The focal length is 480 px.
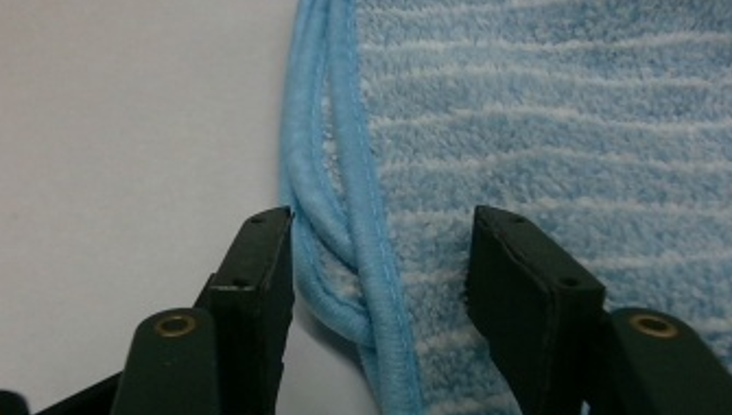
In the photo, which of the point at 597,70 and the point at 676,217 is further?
the point at 597,70

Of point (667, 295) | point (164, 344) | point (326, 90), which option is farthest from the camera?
point (326, 90)

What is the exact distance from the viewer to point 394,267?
9.9 centimetres

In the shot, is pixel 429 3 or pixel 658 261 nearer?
pixel 658 261

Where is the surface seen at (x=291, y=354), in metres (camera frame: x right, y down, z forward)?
(-0.018, 0.035, 0.113)

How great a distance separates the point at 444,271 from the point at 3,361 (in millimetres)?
105

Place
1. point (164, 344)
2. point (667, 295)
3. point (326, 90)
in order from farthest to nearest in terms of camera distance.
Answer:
point (326, 90)
point (667, 295)
point (164, 344)

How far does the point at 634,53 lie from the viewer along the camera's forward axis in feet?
0.446

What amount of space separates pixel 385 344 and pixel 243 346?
0.032 metres

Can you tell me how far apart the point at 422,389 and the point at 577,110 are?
8.1 cm

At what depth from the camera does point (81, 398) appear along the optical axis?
59 millimetres

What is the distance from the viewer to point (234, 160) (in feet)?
0.456

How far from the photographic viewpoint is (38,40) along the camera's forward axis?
6.20 inches

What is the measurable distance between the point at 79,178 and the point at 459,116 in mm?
108

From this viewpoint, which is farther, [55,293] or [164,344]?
[55,293]

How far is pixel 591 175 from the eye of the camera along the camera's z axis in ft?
0.367

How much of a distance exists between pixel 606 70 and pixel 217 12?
130 mm

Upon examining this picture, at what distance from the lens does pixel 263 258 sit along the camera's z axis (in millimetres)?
77

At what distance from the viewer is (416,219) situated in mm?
105

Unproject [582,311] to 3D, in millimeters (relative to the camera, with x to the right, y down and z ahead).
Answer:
(31, 15, 69)

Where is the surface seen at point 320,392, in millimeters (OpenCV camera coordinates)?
(-11, 43, 109)

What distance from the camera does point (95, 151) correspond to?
0.449ft

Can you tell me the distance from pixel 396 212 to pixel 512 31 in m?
0.071
